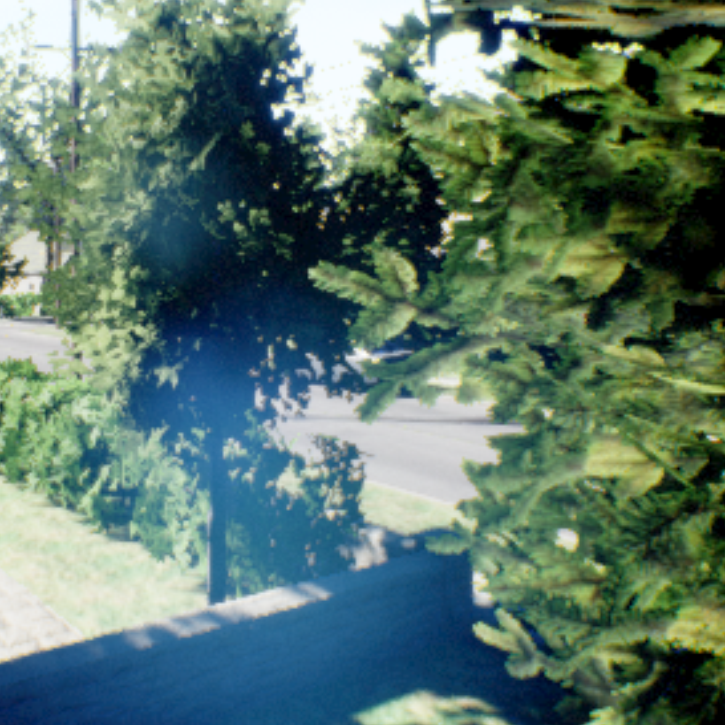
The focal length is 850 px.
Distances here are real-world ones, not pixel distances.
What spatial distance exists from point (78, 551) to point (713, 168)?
9621mm

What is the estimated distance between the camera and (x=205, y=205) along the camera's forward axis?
7161 mm

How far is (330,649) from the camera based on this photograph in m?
7.68

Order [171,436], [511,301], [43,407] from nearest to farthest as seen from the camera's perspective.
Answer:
1. [511,301]
2. [171,436]
3. [43,407]

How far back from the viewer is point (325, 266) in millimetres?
3580

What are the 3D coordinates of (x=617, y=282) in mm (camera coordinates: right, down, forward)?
(951, -323, 3583)

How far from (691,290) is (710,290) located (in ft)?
0.76

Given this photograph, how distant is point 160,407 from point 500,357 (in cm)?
2489

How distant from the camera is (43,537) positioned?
10.9 metres

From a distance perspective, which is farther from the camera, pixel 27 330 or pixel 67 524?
pixel 27 330

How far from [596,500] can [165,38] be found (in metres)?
6.46

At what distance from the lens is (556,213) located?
2.88 m

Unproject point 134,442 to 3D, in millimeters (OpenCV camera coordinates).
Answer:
(-2157, 751, 7799)

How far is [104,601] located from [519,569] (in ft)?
21.5

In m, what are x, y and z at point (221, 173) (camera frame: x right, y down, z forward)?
(-1.20, -1.60, 7.03)

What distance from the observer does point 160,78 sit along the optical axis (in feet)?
21.8

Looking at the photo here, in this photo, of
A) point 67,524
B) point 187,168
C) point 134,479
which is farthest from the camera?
point 67,524

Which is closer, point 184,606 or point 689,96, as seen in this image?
point 689,96

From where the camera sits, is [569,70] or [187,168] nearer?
[569,70]

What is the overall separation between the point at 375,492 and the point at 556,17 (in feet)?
36.8

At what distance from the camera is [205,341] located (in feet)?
23.8

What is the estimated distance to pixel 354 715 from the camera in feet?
23.5

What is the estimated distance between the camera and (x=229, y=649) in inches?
271
